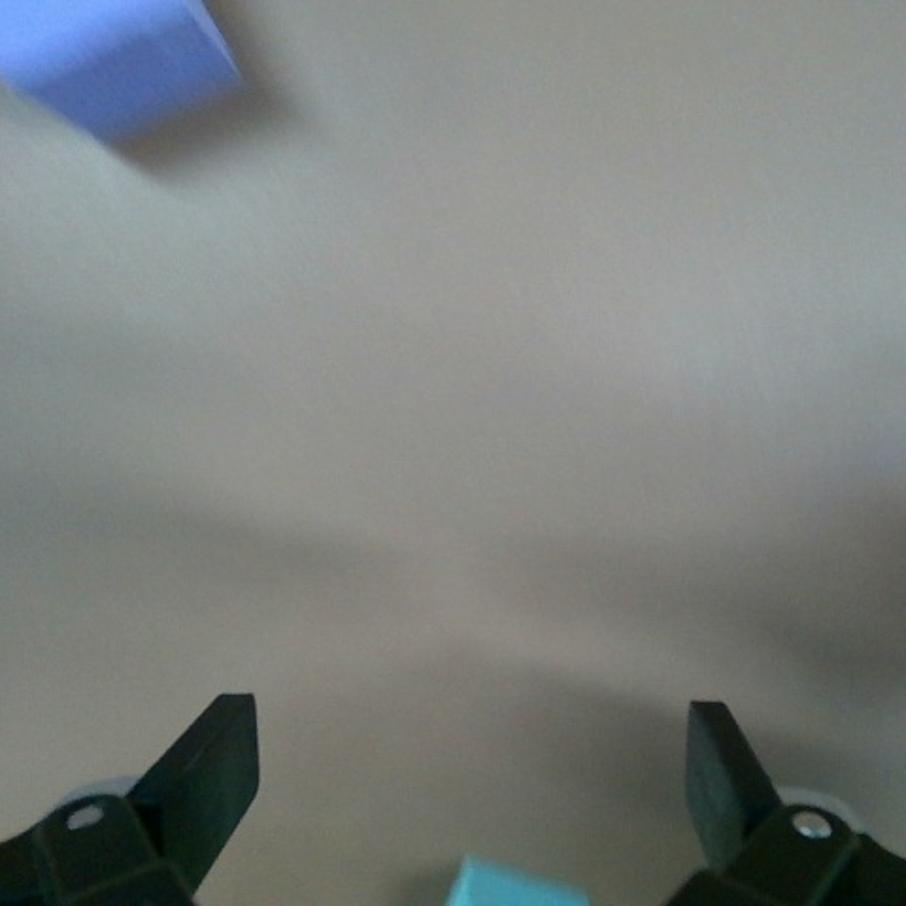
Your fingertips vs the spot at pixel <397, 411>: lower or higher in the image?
lower

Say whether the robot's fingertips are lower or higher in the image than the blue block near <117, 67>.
lower

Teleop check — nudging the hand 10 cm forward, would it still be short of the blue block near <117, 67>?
no

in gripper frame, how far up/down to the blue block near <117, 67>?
up 18.3 cm

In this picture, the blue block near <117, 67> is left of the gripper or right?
left

